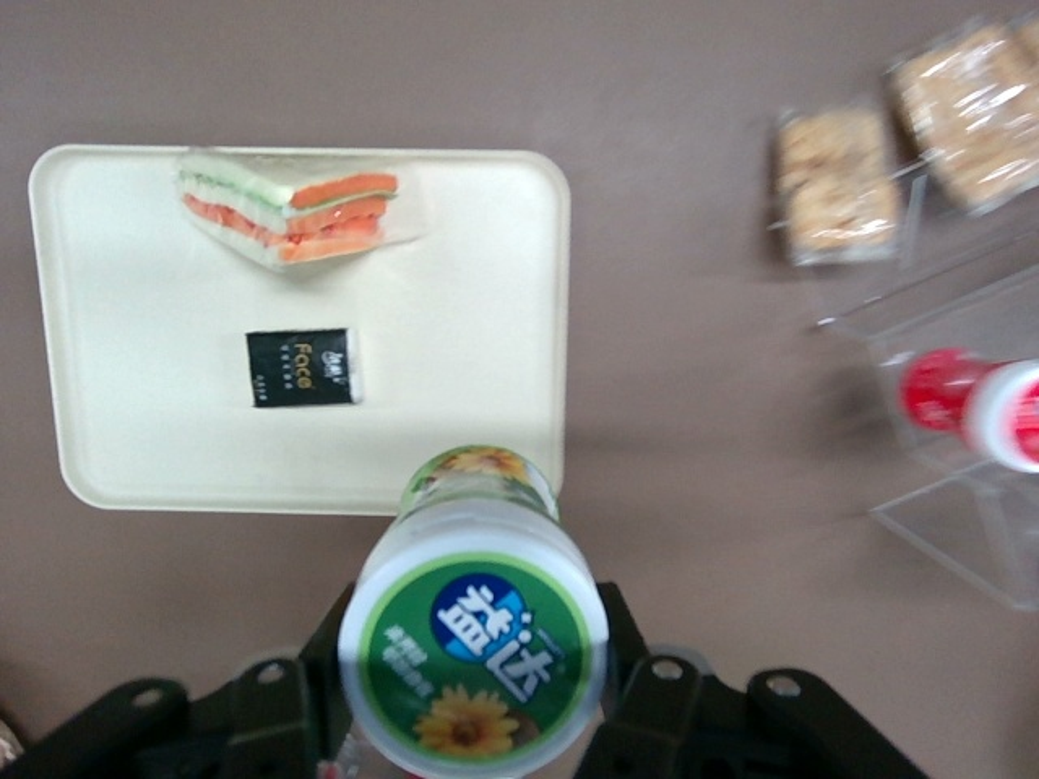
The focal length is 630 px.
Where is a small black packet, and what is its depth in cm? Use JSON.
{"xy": [301, 365], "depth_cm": 43.4}
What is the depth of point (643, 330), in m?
0.461
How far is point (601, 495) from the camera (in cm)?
48.3
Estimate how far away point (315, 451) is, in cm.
47.6
